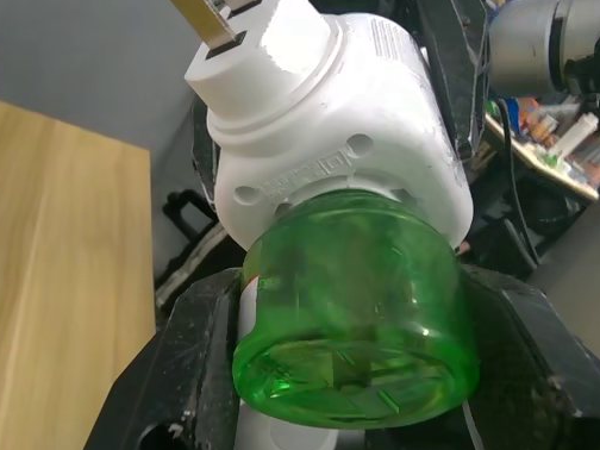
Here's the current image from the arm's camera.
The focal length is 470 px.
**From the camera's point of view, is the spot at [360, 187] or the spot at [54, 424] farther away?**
The spot at [54, 424]

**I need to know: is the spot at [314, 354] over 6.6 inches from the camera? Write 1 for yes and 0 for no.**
0

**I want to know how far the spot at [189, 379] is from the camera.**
2.4 inches

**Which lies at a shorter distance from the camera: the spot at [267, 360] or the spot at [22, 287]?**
The spot at [267, 360]

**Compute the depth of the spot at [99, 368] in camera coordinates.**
13.3 inches

